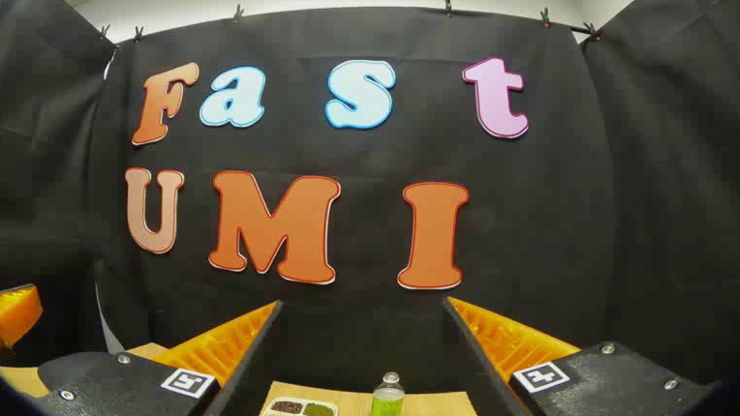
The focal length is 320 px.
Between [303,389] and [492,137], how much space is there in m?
0.953

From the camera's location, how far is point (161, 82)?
0.705 m

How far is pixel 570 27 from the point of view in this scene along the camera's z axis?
2.472ft

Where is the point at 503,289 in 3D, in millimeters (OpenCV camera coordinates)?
(347, 254, 738)

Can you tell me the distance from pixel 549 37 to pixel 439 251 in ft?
2.897

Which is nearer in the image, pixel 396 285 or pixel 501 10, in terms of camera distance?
pixel 396 285

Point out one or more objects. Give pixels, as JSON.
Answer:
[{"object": "small green bottle", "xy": [386, 402]}]

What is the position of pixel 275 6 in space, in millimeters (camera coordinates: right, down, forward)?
(-484, -1151, 1203)

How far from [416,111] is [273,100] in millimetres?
398

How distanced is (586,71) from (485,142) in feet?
1.682

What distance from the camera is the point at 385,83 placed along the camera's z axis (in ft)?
2.582

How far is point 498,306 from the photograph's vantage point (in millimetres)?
735

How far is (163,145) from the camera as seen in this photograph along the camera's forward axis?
75.3cm

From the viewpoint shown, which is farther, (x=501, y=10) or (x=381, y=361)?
(x=501, y=10)

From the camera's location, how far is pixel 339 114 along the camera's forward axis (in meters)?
0.786

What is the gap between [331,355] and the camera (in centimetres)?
75.8

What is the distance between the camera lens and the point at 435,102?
782 mm

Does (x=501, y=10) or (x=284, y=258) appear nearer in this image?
(x=284, y=258)
